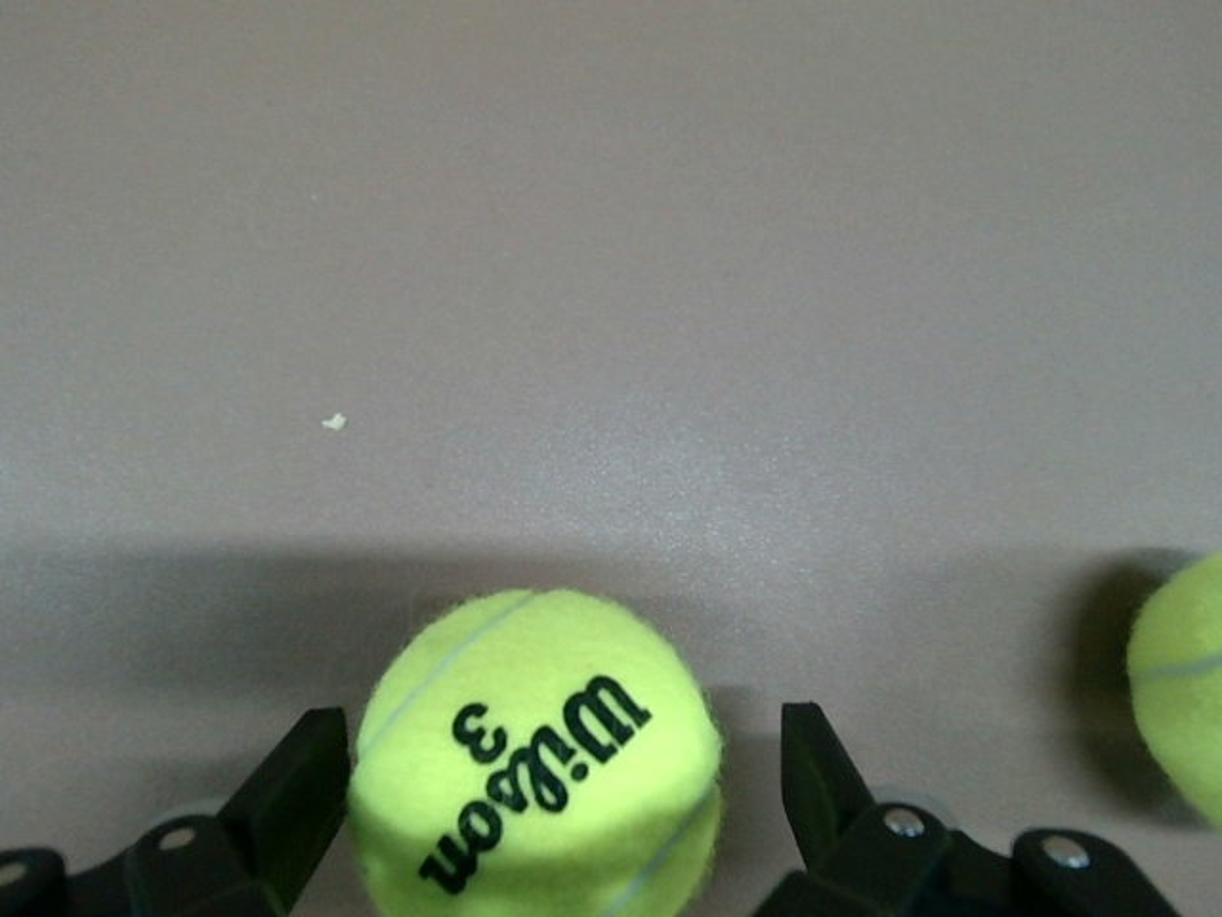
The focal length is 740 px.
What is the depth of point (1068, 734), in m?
0.178
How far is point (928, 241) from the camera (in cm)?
19.4
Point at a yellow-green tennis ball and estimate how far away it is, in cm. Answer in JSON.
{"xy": [541, 744], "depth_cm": 12.9}
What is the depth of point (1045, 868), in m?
0.095
